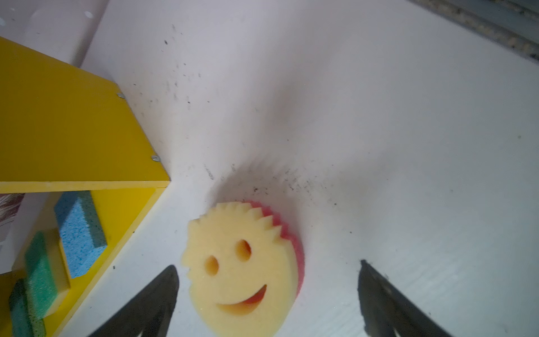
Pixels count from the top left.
Input: Project the fingertip-to-blue sponge seen at (x=79, y=225) vector onto the approach axis: how long is it?
(A) 313 mm
(B) 144 mm
(C) 1472 mm
(D) 679 mm
Output: (B)
Input: I need to line up with the blue sponge seen at (x=79, y=225). How far sideways?
(A) right 275 mm
(B) left 275 mm
Output: (B)
Input: how much do we shift the wrist sideways to center the fingers on the smiley sponge seen at (x=242, y=257)
(A) left 21 mm
(B) right 21 mm
Output: (A)
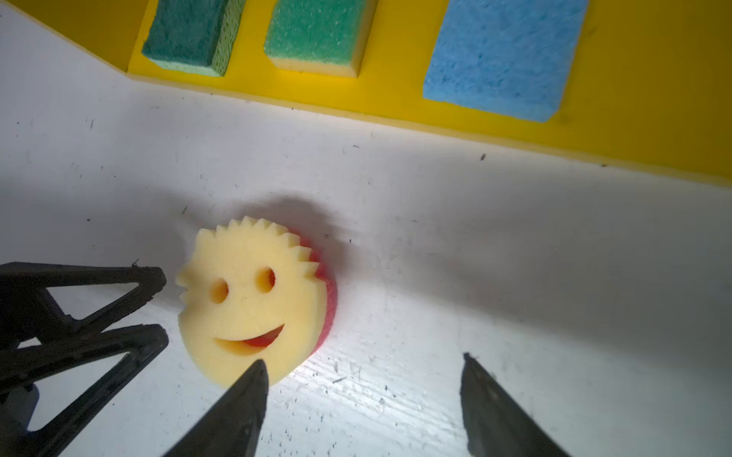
Input: Project the fingertip-to-round smiley sponge seen at (x=257, y=297) vector onto the approach axis: how long is it?
(A) 110 mm
(B) 64 mm
Output: (B)
Input: I need to line up with the blue sponge seen at (x=507, y=43). How far sideways?
(A) left 82 mm
(B) right 82 mm
Output: (B)
Input: how much do we shift the wrist sideways to center the fingers on the round smiley sponge seen at (x=257, y=297)
(A) right 69 mm
(B) left 69 mm
Output: (B)
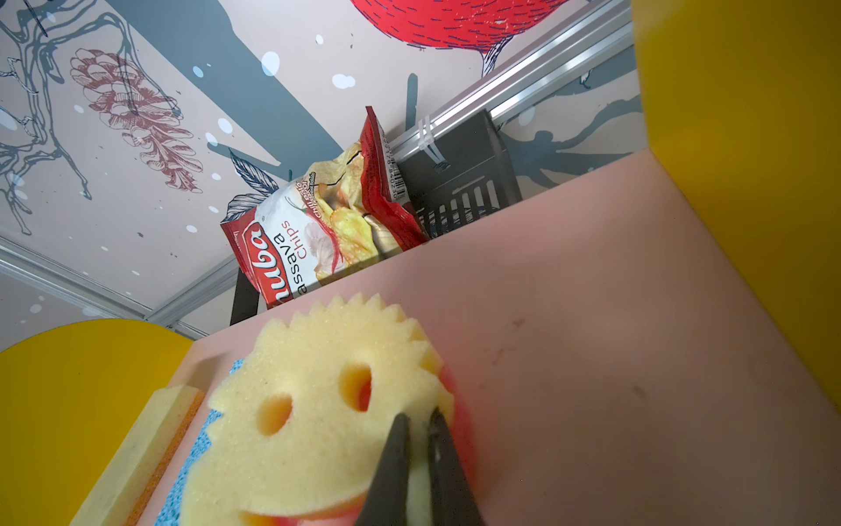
Input: I need to line up with the round smiley sponge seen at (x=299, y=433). How far sideways?
(A) left 39 mm
(B) right 39 mm
Output: (A)
